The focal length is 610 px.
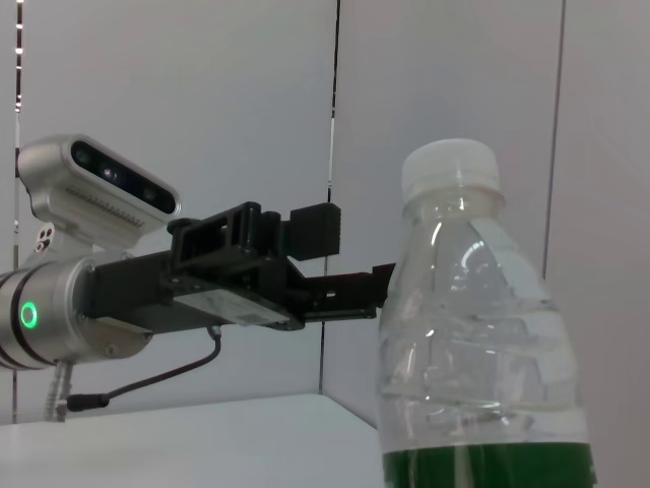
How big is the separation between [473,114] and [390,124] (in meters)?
0.15

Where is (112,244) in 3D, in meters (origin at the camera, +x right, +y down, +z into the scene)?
(-0.130, 0.000, 0.366)

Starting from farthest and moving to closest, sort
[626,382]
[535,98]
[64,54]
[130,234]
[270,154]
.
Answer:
[270,154], [64,54], [535,98], [626,382], [130,234]

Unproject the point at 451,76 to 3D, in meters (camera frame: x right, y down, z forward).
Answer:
(0.130, -0.183, 0.672)

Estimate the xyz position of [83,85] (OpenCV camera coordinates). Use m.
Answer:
(-0.299, -0.192, 0.749)

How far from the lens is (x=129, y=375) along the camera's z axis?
807 millimetres

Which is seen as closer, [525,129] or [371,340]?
[525,129]

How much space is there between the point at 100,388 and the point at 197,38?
46.8 cm

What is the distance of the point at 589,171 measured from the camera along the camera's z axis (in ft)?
1.69

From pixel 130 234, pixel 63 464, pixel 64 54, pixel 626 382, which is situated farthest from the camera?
pixel 64 54

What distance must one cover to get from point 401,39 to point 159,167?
0.34m

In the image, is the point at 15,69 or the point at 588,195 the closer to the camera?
the point at 588,195

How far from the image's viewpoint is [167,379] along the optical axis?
2.723 ft

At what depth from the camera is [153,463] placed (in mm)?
659

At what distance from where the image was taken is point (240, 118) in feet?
2.75

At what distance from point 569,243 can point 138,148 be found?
20.84 inches

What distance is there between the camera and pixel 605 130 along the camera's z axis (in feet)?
1.64

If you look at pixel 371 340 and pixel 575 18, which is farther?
pixel 371 340

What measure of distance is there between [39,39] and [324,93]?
0.37m

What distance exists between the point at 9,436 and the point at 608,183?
0.68 m

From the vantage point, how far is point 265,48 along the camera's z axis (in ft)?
2.77

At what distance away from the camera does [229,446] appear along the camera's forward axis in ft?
2.34

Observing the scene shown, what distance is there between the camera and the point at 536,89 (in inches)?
22.24
